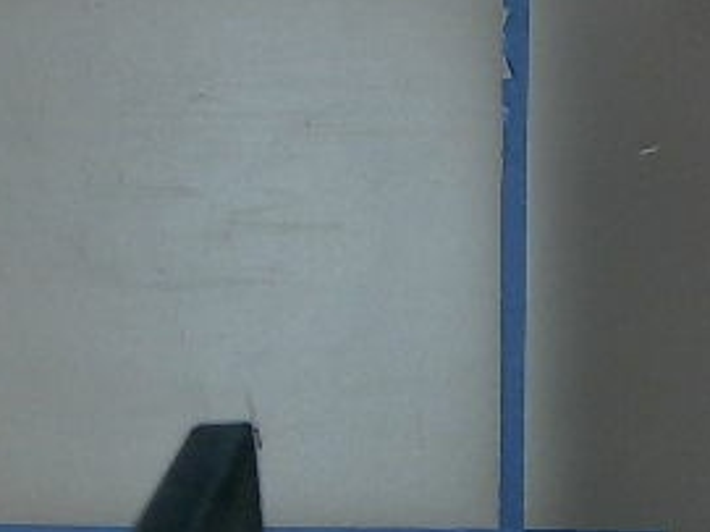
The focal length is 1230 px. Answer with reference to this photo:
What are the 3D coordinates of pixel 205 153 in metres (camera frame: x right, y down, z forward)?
(-0.055, -0.042, 0.467)

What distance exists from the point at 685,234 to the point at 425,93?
4.37 inches

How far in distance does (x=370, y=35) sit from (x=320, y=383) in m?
0.14

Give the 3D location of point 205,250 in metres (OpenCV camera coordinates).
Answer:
(-0.056, -0.007, 0.479)

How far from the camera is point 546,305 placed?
1.532ft

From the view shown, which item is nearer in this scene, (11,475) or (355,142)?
(355,142)

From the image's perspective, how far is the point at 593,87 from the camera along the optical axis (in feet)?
1.44

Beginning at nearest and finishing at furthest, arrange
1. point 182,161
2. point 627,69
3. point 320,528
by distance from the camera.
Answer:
point 627,69
point 182,161
point 320,528

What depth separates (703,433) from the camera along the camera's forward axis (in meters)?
0.47

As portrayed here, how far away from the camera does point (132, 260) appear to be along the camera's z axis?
0.48 metres

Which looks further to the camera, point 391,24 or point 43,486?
point 43,486

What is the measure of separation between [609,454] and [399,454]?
0.08 m

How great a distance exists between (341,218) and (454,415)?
90 millimetres

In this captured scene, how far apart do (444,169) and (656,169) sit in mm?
79

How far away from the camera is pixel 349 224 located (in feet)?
1.53

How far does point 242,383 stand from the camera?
494 mm

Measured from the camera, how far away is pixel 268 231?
473mm

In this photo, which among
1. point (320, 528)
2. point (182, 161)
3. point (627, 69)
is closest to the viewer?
point (627, 69)

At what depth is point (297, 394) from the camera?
492mm

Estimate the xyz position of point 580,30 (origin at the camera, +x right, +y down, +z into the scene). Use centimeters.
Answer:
(8.1, -8.5, 43.3)

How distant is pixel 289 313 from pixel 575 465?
0.13 metres

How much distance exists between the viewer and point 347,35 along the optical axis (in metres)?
0.45
